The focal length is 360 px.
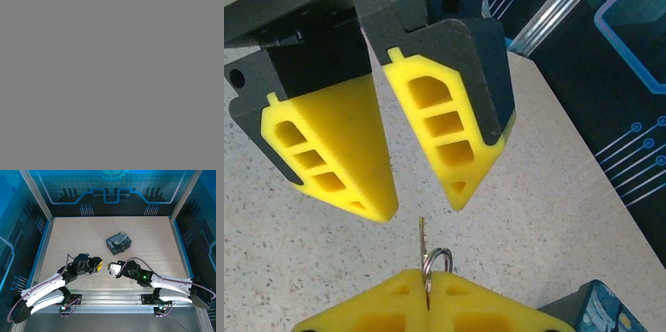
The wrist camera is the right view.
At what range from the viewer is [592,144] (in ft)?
2.404

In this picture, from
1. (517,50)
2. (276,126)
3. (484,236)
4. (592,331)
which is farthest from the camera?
(517,50)

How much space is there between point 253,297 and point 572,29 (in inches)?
31.08

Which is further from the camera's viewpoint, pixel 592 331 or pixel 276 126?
pixel 592 331

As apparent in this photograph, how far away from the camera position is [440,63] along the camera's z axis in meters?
0.092

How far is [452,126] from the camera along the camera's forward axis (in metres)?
0.108

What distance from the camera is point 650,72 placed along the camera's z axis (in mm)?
662

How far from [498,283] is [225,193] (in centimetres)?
26.1

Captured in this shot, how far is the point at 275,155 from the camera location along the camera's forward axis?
0.406 ft

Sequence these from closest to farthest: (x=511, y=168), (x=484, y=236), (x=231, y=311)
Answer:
(x=231, y=311) < (x=484, y=236) < (x=511, y=168)

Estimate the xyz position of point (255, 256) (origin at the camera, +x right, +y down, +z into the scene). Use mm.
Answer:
(-134, 64, 249)

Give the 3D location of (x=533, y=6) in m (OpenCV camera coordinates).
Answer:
(0.197, -0.356, 0.806)

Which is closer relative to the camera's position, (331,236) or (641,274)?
(331,236)

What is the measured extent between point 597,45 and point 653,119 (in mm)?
195

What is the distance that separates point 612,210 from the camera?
61.7cm

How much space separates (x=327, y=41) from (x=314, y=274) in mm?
193

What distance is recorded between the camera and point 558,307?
0.339 meters

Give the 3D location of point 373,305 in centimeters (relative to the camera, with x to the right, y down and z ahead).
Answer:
(-1.5, 2.8, 7.3)

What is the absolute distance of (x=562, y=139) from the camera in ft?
2.198

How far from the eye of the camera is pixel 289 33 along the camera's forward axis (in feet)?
0.369

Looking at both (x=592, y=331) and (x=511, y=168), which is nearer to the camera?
(x=592, y=331)

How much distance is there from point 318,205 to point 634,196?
0.570 m

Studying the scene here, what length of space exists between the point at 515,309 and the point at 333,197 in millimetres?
86
